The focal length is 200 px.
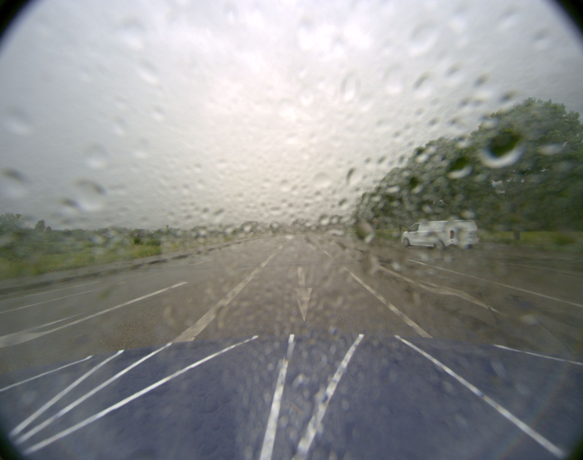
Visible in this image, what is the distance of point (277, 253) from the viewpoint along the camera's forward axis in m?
14.7

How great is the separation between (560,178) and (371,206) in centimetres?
3026

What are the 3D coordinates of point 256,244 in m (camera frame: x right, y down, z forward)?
(-4.28, 1.49, 24.14)

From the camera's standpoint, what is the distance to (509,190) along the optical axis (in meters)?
16.9

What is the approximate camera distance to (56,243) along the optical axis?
195ft

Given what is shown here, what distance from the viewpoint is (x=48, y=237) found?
104ft

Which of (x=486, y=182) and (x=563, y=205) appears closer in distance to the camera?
(x=486, y=182)

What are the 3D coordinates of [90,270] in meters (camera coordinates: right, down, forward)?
(-10.09, 1.89, 10.22)

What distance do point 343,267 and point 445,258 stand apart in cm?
825

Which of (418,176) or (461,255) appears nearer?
(461,255)

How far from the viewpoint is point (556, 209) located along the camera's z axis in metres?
39.0

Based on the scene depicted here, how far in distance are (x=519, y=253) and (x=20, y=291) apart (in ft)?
75.4

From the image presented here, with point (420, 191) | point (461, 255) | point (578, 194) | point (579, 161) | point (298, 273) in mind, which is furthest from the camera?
point (578, 194)

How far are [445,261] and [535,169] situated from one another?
9709 millimetres

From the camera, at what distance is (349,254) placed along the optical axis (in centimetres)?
1264

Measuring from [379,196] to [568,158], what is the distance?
2239cm

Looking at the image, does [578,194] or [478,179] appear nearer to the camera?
[478,179]

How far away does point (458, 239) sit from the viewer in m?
11.6

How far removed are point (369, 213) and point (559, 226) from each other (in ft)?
107

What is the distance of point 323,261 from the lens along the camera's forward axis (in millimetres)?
10240

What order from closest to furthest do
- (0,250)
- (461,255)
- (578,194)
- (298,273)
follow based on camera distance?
1. (298,273)
2. (461,255)
3. (0,250)
4. (578,194)

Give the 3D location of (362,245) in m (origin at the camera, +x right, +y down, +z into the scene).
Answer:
(6.31, 1.24, 18.64)

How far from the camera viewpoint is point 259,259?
12107 mm
